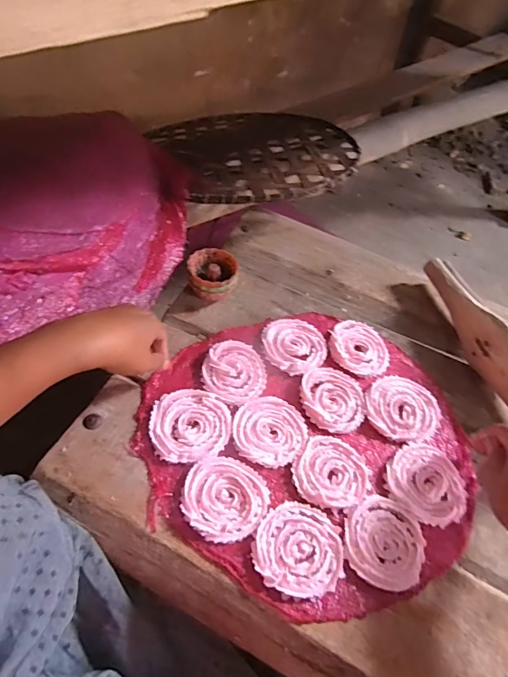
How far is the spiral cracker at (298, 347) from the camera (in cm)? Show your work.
Edge pixels: (263, 347), (327, 347)
Actual size ≈ 7.8 cm
Size in pixels = 327 − 263 = 64 px
Focal length ≈ 420 px
Distance from the camera = focal length × actual size / size in pixels = 420 × 7.8 / 64 = 51.2 cm
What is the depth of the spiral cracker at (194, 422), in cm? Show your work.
Edge pixels: (148, 426), (231, 426)
Actual size ≈ 8.6 cm
Size in pixels = 231 − 148 = 83 px
Distance from the camera = focal length × actual size / size in pixels = 420 × 8.6 / 83 = 43.5 cm
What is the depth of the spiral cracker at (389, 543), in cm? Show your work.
Edge pixels: (384, 497), (385, 590)
Actual size ≈ 8.7 cm
Size in pixels = √((385 − 384)² + (590 − 497)²) = 93 px
Distance from the camera = focal length × actual size / size in pixels = 420 × 8.7 / 93 = 39.3 cm
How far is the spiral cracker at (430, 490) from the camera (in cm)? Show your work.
Edge pixels: (394, 455), (463, 515)
Actual size ≈ 9.4 cm
Size in pixels = √((463 − 394)² + (515 − 455)²) = 91 px
Distance from the camera = focal length × actual size / size in pixels = 420 × 9.4 / 91 = 43.4 cm
